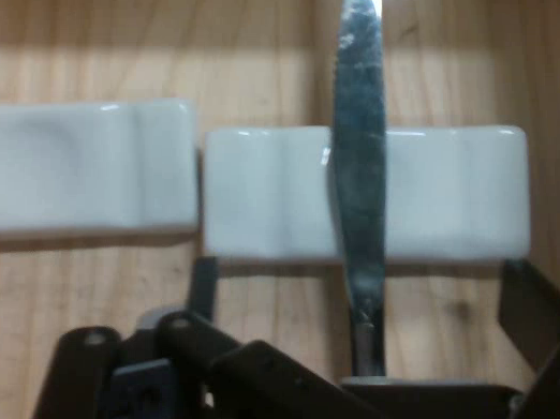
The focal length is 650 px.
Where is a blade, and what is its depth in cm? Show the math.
Position in the image: (358, 151)
Edges: (334, 170), (385, 170)
Apparent span = 385 - 334 = 51 px
Actual span: about 1.6 cm
Depth = focal length * actual span / apparent span = 650 * 1.6 / 51 = 20.4 cm
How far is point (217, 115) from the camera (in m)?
0.230
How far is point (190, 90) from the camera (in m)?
0.232
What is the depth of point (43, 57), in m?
0.236
